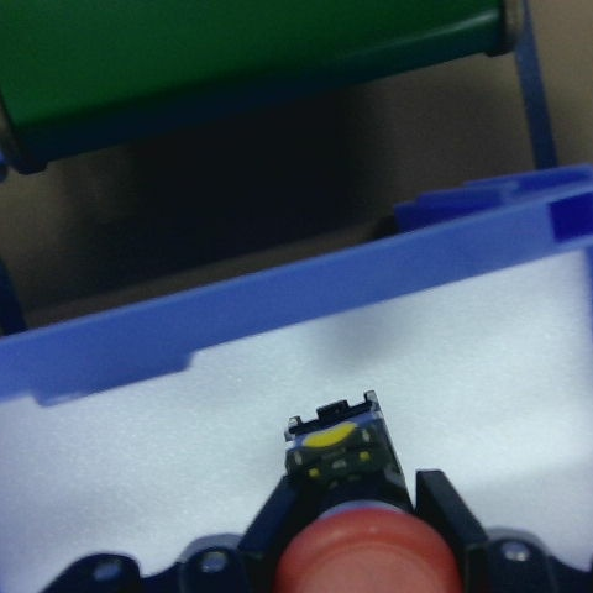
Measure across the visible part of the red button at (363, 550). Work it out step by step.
Real span ≈ 3.2 cm
Opposite edges: (285, 550), (450, 550)
Apparent span = 450 - 285 = 165 px
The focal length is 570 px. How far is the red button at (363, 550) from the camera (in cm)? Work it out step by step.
Distance from the camera = focal length * real span / apparent span = 570 * 3.2 / 165 = 11.1 cm
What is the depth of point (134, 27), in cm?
16.3
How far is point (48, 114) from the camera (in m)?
0.165
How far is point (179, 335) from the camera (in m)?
0.109
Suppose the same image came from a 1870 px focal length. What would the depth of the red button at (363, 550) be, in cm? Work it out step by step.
Distance from the camera = focal length * real span / apparent span = 1870 * 3.2 / 165 = 36.3 cm
